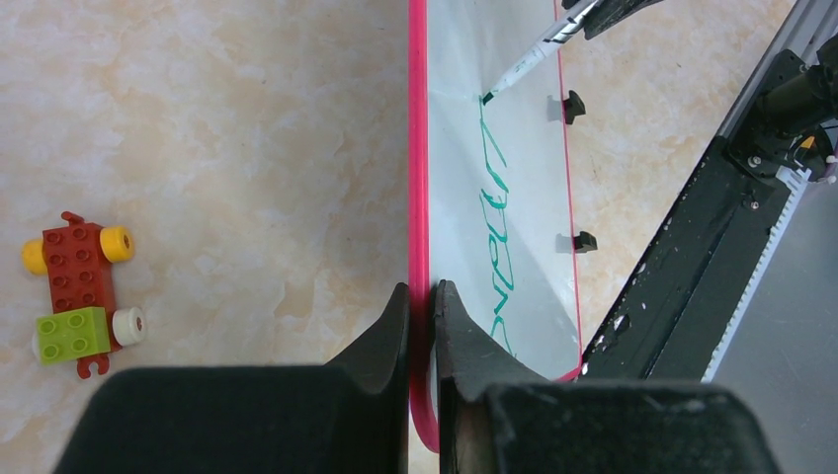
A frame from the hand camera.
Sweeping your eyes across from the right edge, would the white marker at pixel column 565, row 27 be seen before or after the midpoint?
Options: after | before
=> before
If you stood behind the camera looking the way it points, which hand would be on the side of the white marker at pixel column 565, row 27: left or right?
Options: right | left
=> right
